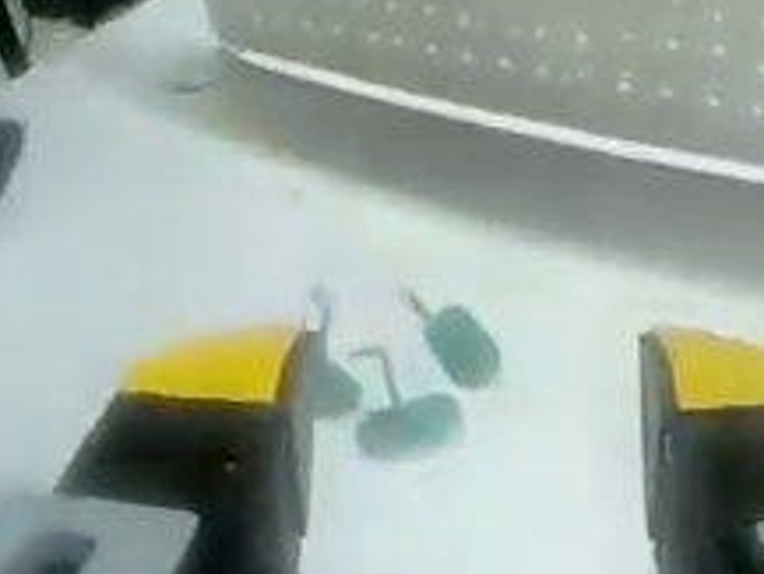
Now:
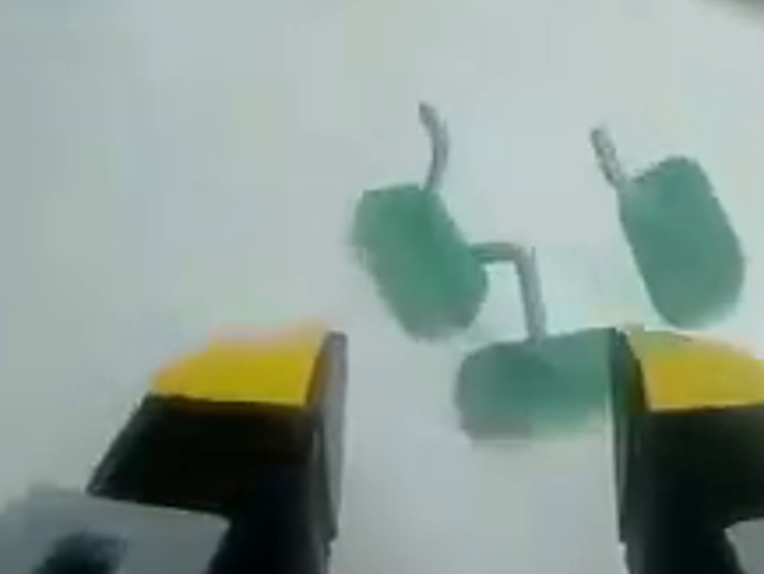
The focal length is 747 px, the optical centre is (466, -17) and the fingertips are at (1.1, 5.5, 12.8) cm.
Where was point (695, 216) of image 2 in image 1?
[471, 337]
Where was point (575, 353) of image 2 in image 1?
[421, 409]
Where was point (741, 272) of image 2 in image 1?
[499, 368]
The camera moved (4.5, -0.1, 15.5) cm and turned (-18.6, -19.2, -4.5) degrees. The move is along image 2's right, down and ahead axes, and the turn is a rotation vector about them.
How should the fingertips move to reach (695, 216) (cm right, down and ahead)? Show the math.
Same point in image 1: (471, 337)
Lens distortion: too large to triangulate
Depth ~ 17.1 cm
Right of the camera ~ 5.6 cm
Down from the camera ~ 5.7 cm
Offset = (right, down, depth) - fingertips = (5.6, 5.7, 17.1) - (1.1, 5.5, 12.8) = (4.5, 0.2, 4.3) cm
Between the fingers? no
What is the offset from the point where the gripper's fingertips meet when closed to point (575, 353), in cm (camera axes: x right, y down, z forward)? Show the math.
Same point in image 1: (421, 409)
Lens distortion: too large to triangulate
Depth ~ 15.8 cm
Right of the camera ~ 2.5 cm
Down from the camera ~ 8.7 cm
Offset = (right, down, depth) - fingertips = (2.5, 8.7, 15.8) - (1.1, 5.5, 12.8) = (1.4, 3.2, 3.0) cm
Between the fingers? no
